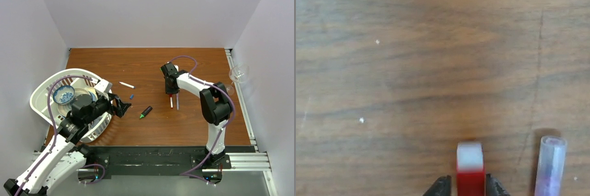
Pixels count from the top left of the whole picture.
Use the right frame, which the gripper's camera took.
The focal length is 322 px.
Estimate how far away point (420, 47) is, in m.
0.14
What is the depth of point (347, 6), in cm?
13.2
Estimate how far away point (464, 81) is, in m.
0.15
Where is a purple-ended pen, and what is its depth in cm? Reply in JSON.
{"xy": [550, 176], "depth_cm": 15.7}
